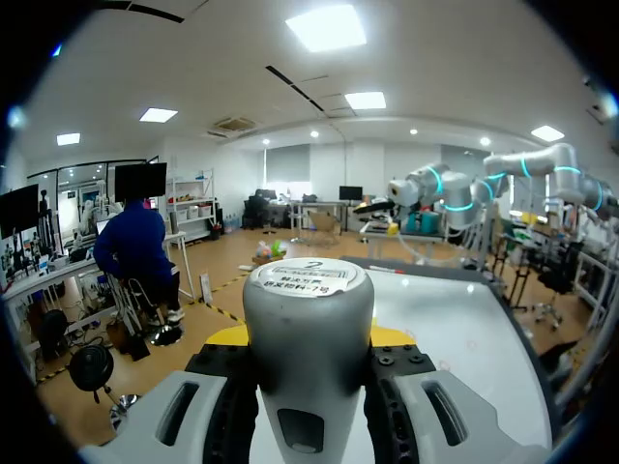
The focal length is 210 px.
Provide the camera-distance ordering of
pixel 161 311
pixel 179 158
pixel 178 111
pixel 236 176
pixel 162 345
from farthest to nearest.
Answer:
pixel 236 176
pixel 179 158
pixel 178 111
pixel 161 311
pixel 162 345

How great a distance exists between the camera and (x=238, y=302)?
193.7 cm

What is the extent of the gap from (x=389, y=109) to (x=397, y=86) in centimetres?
91.8

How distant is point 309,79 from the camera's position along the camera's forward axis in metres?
2.134

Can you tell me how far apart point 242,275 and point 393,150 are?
438.7cm

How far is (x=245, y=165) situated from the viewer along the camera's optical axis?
542.6 centimetres

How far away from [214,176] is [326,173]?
2970 millimetres

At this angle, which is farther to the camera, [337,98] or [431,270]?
[337,98]

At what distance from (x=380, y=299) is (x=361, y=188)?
4.417m

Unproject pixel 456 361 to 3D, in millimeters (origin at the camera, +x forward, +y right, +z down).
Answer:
(278, 282, 241)

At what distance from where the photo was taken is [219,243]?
13.708ft

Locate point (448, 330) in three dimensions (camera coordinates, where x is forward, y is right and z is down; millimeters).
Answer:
(378, 320, 217)

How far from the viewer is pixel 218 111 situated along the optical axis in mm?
2852

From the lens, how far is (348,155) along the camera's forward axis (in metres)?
4.956

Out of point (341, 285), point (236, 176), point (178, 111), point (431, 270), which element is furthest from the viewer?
point (236, 176)

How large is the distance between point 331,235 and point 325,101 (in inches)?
105.03

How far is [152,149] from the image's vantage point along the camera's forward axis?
11.723 ft

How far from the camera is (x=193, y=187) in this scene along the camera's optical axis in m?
4.234

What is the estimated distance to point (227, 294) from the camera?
6.793ft

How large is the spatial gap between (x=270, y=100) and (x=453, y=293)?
3482mm

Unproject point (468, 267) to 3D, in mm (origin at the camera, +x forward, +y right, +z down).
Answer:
(1918, 1829, 331)

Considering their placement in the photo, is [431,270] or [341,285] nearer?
[341,285]

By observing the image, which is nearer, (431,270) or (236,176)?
(431,270)
